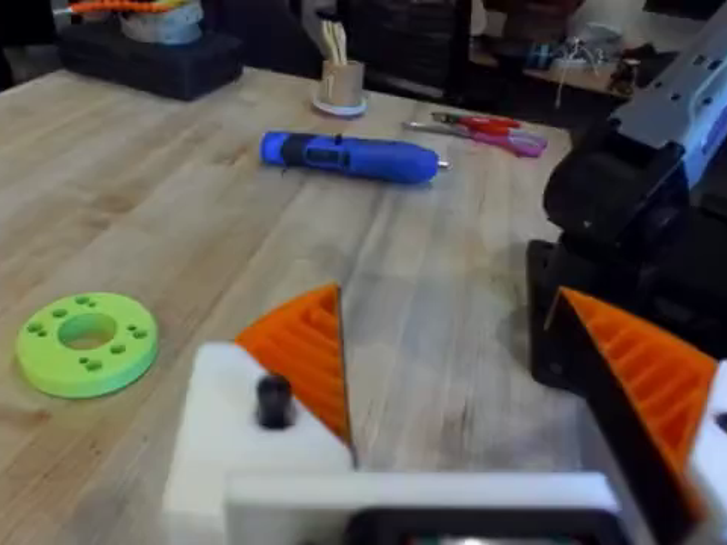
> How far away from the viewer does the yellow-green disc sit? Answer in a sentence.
The yellow-green disc sits about 39.1 centimetres away.
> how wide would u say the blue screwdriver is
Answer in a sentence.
I'd put it at 4.1 centimetres.
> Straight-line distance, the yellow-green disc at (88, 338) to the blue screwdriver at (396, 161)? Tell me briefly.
Estimated: 39.0 centimetres.
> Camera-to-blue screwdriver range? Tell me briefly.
63.0 centimetres from the camera.
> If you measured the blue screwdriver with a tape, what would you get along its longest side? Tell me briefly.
Somewhere around 20.5 centimetres.
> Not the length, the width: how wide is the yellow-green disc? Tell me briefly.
roughly 8.9 centimetres
